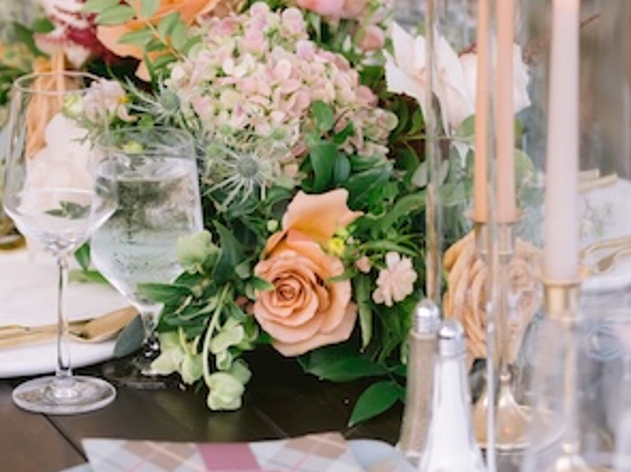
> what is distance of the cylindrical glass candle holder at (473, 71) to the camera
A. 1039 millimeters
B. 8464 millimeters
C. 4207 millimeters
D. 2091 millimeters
D
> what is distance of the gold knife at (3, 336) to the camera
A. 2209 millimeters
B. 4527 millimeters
A
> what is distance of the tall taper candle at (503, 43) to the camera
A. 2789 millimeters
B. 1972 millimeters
B
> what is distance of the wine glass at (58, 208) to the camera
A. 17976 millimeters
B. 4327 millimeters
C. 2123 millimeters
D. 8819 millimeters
C
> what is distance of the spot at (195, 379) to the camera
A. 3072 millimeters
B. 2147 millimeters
B
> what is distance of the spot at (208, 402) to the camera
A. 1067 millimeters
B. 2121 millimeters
B
